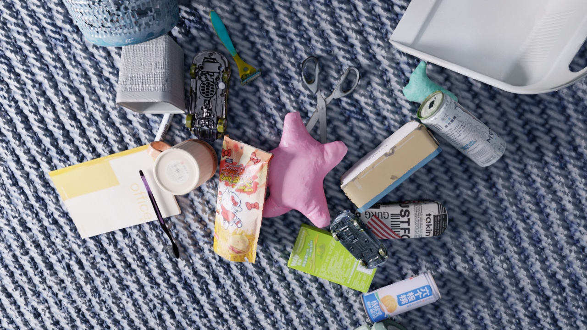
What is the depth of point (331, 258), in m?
0.763
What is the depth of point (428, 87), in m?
0.693
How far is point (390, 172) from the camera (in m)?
0.677
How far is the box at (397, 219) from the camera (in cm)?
74.0
